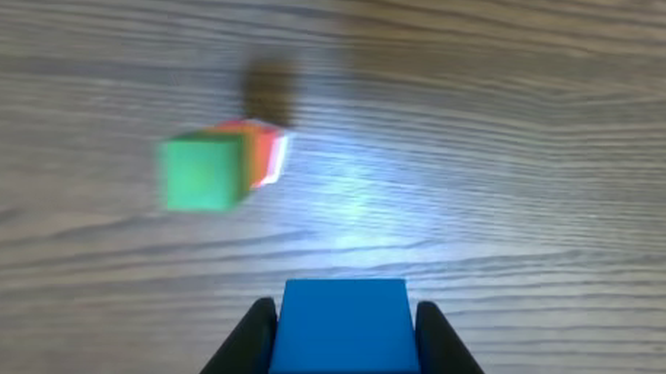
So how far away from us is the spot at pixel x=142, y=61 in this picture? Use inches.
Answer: 10.8
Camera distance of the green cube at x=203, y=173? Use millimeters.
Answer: 177
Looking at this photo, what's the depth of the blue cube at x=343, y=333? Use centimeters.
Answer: 8.4
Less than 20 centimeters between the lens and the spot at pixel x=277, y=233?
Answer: no
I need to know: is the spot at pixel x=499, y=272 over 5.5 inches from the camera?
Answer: yes
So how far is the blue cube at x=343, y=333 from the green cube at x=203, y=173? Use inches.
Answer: 4.3
